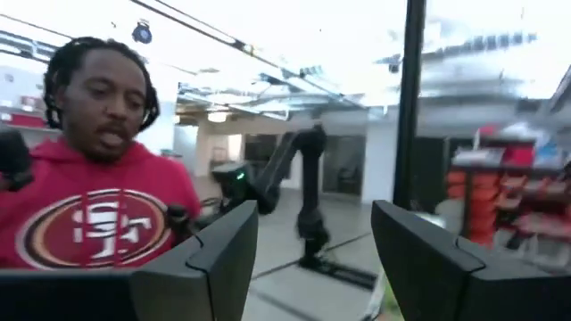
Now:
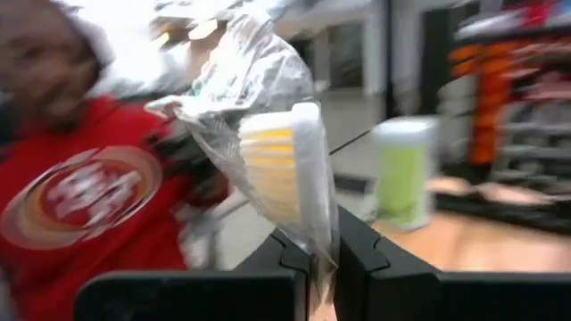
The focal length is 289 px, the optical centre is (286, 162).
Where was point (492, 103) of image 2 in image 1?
[482, 228]
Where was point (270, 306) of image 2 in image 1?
on the gripper
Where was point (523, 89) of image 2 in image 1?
[511, 220]
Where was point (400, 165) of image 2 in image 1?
hidden
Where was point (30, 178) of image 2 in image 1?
[59, 198]
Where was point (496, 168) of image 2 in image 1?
hidden
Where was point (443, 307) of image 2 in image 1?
on the gripper
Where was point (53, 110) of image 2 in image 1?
[106, 139]
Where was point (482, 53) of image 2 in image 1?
[472, 180]
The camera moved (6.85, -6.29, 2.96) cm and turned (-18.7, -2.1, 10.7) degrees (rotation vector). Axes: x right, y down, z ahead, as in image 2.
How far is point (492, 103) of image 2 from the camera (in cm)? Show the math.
Match in image 1: (482, 228)
Lens distortion: small
Corrected for the turn = (482, 228) rotated by (18.7, 2.1, -10.7) degrees = (498, 94)
Parallax in y = 94 - 103 = -9 px, too small to triangulate
Depth ≈ 205.7 cm
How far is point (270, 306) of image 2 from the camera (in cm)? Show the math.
Match in image 1: it moves with the camera, so can't triangulate
Depth ≈ 3.4 cm
